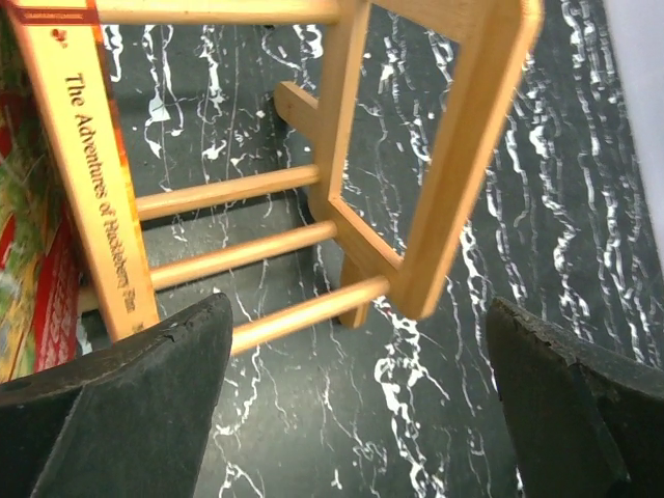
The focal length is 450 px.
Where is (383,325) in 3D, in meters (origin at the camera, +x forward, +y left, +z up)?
(0.410, -0.048, -0.070)

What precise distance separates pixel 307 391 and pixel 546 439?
0.952ft

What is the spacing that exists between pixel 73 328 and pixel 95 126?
0.477 ft

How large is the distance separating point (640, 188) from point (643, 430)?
2.417 feet

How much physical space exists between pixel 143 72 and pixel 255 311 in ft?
0.65

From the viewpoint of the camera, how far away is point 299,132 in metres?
0.40

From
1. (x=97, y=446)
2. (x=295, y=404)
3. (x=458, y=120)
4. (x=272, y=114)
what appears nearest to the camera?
(x=97, y=446)

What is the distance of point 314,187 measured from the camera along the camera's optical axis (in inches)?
14.25

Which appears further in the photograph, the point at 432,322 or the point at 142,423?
the point at 432,322

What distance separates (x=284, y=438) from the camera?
355 mm

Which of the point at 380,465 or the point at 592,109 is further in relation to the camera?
the point at 592,109

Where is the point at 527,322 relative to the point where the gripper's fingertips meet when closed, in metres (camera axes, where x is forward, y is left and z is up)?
(-0.036, -0.042, 0.000)

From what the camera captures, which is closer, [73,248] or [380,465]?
[73,248]

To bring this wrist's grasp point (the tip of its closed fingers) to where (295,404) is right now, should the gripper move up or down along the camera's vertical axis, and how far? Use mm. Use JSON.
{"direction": "down", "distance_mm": 106}

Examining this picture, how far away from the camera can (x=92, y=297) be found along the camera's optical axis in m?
0.27

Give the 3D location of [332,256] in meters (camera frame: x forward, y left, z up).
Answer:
(0.396, -0.001, -0.007)

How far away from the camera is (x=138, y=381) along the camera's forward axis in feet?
0.29

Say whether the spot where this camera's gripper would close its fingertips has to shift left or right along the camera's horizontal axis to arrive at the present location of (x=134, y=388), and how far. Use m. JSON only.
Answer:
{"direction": "left", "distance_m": 0.046}

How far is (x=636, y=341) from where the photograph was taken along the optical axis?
593mm

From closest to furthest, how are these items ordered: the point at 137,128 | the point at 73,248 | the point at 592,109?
the point at 73,248
the point at 137,128
the point at 592,109

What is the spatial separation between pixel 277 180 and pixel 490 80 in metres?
0.18

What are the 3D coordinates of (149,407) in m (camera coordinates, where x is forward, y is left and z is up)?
(0.094, 0.037, -0.033)

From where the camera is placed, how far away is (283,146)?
389 mm

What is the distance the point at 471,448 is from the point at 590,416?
41.0cm

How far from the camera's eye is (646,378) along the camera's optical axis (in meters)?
0.08

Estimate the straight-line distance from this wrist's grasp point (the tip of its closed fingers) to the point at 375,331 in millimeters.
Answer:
264

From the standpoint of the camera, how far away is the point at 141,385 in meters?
0.09
